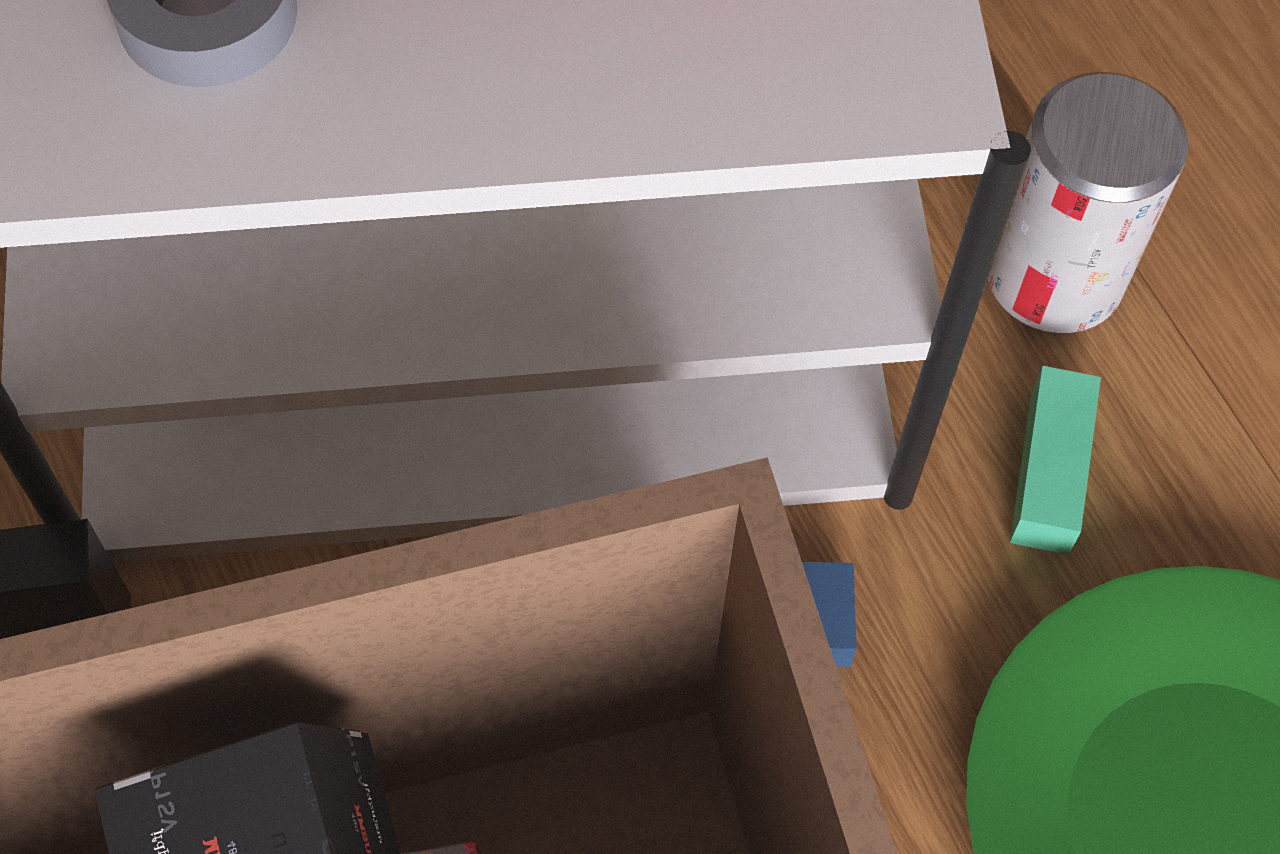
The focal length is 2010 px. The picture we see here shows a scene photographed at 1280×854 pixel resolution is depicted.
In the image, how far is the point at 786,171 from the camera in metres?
0.657

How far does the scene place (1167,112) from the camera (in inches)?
33.58

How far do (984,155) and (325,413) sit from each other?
0.361 m

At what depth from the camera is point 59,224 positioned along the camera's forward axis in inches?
25.29

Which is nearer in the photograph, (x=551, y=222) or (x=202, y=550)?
(x=551, y=222)

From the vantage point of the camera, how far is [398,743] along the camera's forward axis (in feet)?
2.579

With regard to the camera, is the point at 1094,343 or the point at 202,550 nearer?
the point at 202,550

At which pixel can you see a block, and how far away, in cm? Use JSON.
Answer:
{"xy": [1055, 460], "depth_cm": 88.6}

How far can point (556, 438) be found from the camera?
90.0 centimetres

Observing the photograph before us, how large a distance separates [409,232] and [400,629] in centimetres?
18.3

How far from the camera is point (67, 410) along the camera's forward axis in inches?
29.76

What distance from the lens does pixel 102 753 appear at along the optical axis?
0.711 metres

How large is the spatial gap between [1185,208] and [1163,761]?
956mm

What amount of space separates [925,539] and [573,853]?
0.210m

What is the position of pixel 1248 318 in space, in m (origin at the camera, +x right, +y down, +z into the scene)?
(0.504, -0.090, 1.667)

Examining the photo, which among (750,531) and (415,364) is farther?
(415,364)

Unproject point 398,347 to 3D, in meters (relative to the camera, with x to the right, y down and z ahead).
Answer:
(-0.092, -0.030, 0.770)

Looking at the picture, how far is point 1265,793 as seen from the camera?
84.4 centimetres
